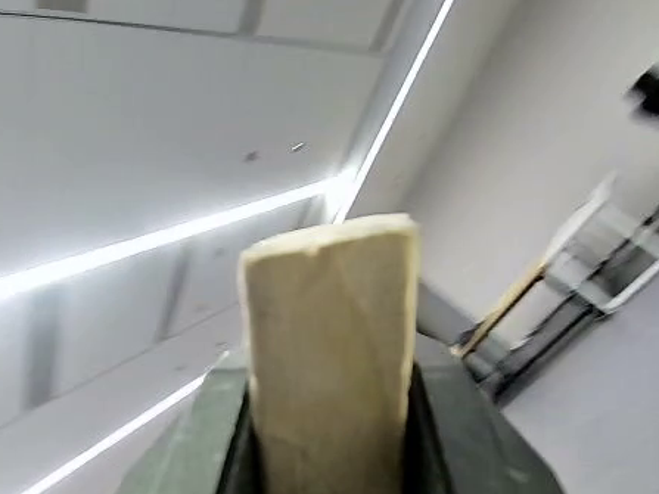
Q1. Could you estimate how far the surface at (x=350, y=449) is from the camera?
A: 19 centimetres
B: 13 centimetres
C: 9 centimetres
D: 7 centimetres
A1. D

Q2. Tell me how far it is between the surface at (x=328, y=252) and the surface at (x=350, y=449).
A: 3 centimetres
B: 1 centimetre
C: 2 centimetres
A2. A

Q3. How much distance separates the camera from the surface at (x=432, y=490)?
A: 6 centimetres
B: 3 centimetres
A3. A

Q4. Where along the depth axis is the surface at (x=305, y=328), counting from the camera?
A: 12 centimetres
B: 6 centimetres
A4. B

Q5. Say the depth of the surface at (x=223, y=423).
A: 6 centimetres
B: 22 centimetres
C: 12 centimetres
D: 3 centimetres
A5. A

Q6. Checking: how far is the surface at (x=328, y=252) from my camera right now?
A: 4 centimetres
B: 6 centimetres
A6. B

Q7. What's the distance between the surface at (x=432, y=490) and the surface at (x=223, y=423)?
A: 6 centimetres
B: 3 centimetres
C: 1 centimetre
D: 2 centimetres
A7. B

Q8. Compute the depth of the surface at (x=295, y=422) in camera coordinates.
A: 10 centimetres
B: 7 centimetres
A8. B

